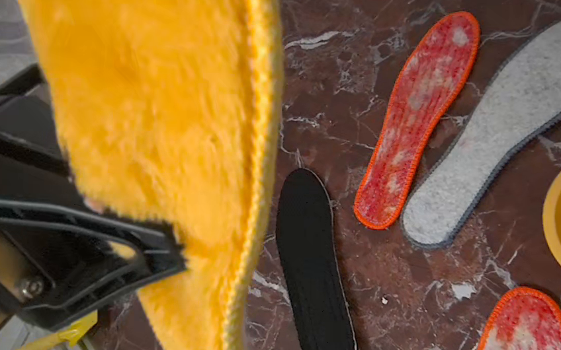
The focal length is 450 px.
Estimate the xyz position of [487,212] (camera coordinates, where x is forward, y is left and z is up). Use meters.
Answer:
(0.410, -0.197, -0.034)

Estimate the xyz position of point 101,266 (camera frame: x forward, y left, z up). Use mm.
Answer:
(149, 58, -28)

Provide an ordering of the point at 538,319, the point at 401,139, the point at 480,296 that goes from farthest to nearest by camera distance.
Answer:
the point at 401,139 > the point at 480,296 > the point at 538,319

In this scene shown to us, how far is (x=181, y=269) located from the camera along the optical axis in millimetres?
123

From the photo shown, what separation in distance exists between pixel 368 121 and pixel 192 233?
17.21 inches

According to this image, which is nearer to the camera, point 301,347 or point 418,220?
point 418,220

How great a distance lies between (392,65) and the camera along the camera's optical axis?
0.528m

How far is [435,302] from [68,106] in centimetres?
38.2

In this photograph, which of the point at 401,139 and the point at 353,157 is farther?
the point at 353,157

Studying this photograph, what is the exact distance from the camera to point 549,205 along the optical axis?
12.39 inches

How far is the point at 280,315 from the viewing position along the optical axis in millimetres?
511

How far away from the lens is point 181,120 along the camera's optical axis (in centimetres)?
9.7

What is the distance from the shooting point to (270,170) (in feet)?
0.293

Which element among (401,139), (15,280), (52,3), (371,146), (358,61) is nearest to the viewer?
(52,3)

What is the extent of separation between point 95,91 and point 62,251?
0.069 metres

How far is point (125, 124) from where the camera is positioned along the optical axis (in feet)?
0.352

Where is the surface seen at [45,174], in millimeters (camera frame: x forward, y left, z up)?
(132, 66, 0)

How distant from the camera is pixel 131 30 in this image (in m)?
0.094

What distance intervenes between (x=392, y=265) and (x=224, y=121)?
1.301 ft

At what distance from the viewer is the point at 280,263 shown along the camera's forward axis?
53.4 centimetres

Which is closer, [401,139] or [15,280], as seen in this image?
[15,280]

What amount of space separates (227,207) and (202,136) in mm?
16

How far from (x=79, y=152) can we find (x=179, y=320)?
0.051 meters
